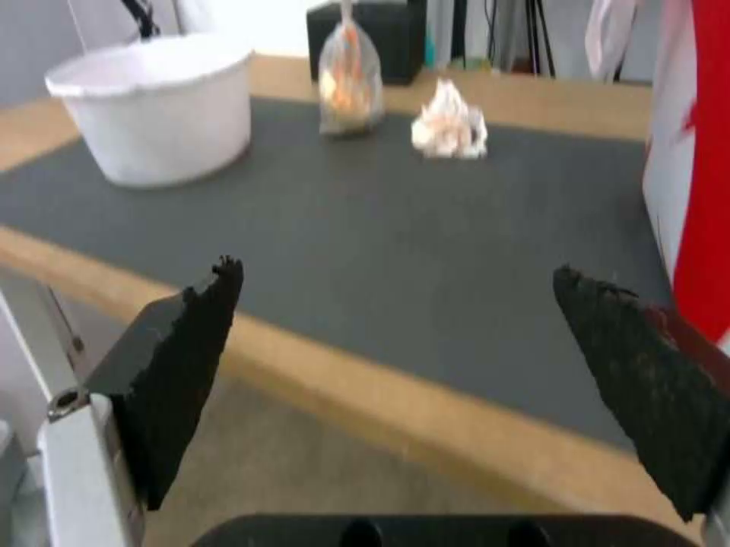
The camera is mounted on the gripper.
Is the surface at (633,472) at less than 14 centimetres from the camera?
No
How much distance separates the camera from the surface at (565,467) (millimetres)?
200 millimetres
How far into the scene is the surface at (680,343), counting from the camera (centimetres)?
8.0 centimetres
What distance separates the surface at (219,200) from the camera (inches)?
16.2 inches
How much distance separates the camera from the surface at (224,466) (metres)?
1.007 metres
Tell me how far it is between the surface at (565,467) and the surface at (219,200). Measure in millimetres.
372 millimetres
